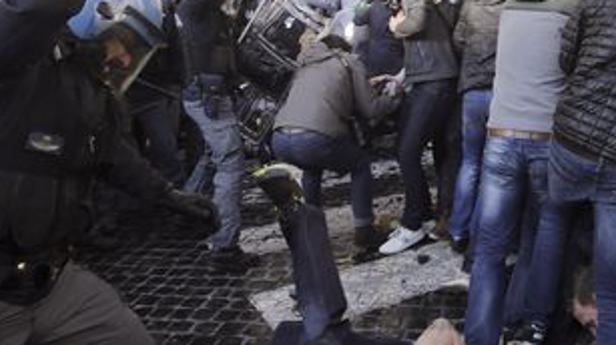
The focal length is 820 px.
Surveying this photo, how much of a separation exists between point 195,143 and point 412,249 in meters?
3.04

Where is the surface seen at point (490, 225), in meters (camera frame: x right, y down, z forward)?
(0.83, 0.24, 3.70)

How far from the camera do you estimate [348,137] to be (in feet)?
16.8

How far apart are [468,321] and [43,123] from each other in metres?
2.02

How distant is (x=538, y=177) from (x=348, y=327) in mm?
1124

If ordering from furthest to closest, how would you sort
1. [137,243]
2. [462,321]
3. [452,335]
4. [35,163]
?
[137,243], [462,321], [452,335], [35,163]

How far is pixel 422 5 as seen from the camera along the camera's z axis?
5.22 meters

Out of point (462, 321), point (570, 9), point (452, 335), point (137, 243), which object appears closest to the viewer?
point (452, 335)

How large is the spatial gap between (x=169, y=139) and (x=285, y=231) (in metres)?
3.45

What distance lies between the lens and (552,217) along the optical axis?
11.1 ft

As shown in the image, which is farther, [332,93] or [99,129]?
[332,93]

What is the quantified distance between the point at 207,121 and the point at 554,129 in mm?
2974

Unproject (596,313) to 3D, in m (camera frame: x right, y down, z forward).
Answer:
(1.09, 0.54, 3.04)

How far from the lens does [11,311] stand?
2675mm

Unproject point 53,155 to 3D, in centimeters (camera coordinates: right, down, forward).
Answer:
(-74, -6, 256)

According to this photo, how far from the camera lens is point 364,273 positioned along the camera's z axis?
5.17 meters

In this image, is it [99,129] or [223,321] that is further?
[223,321]

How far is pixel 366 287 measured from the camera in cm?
491

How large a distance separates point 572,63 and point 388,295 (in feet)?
6.65

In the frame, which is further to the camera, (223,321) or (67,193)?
(223,321)

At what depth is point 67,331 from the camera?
2.86m

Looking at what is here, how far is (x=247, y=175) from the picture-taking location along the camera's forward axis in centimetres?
774

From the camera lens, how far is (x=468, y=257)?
4.92 meters
